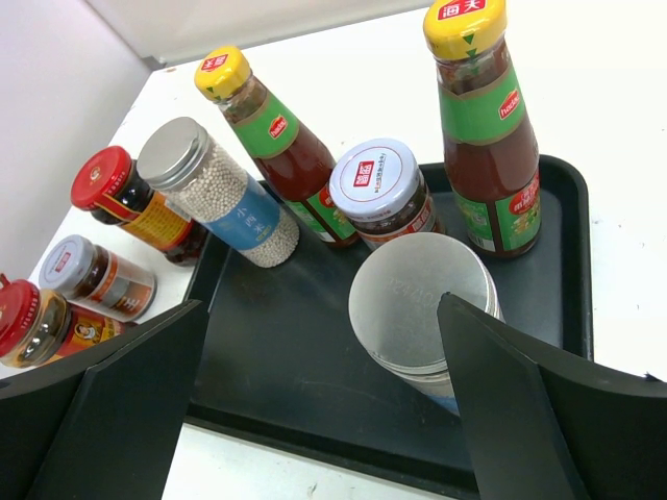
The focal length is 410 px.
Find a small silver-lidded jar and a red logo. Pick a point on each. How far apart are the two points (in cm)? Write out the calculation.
Small silver-lidded jar: at (181, 161), depth ≈ 28.0 cm
Red logo: at (513, 99), depth ≈ 19.1 cm
Difference across the image ≈ 18.9 cm
Depth difference = 28.0 - 19.1 = 8.9 cm
Total distance = √(difference across the image² + depth difference²) = √(18.9² + 8.9²) = 20.9 cm
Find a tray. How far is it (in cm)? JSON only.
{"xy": [288, 380], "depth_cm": 33.5}
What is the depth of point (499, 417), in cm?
9.5
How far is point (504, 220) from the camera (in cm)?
25.5
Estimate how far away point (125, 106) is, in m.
0.782
